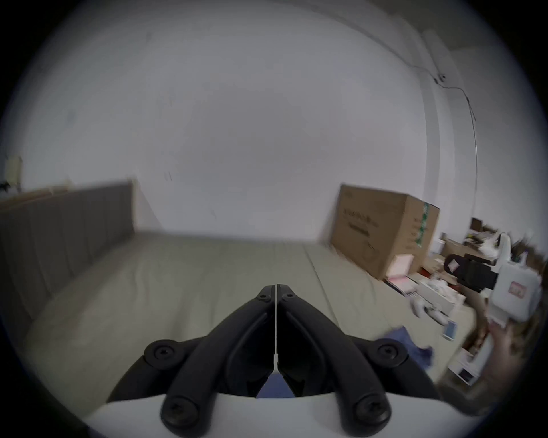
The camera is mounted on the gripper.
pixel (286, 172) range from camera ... 1072 millimetres
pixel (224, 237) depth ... 1022 millimetres
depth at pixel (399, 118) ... 1143 millimetres
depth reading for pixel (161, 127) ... 793 millimetres
